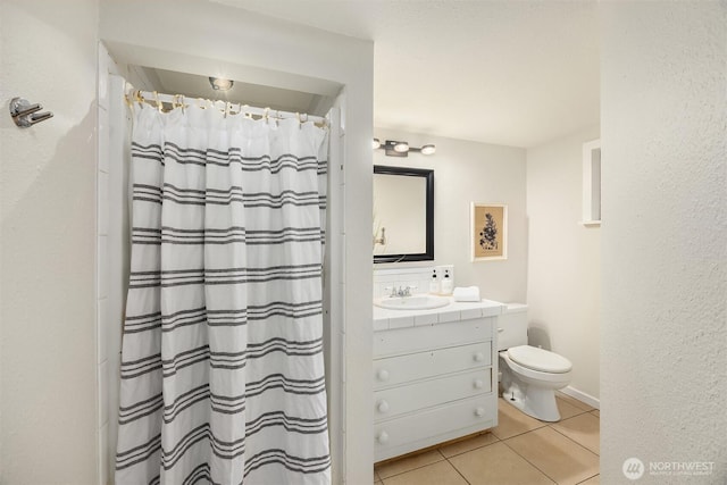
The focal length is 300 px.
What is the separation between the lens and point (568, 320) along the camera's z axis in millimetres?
2682

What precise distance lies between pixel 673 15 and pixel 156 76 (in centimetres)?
208

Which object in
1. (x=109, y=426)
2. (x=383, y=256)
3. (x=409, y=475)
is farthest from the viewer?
(x=383, y=256)

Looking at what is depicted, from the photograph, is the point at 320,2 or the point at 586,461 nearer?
the point at 320,2

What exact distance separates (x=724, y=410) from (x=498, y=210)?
2394 mm

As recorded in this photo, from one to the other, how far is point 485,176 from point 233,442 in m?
2.79

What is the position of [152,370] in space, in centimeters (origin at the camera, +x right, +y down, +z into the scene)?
(-79, 48, 113)

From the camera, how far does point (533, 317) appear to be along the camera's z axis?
3.01 metres

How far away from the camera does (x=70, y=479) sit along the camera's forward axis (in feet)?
2.77

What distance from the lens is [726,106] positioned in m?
0.70

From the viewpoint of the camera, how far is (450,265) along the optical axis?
271cm

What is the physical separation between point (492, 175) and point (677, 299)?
2316 millimetres

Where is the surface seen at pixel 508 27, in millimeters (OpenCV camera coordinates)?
(622, -922, 1294)

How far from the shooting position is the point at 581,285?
2.59m

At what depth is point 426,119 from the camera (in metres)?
2.32

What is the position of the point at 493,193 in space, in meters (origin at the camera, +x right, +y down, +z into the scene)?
(1.26, -0.47, 2.93)

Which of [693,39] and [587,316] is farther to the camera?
[587,316]

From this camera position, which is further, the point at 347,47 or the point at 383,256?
the point at 383,256

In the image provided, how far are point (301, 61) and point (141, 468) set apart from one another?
167 centimetres

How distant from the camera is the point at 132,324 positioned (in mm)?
1075

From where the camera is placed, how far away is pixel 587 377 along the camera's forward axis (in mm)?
2568

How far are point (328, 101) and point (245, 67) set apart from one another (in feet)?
1.63

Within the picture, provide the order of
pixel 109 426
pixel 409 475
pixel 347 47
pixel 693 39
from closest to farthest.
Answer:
pixel 693 39
pixel 109 426
pixel 347 47
pixel 409 475
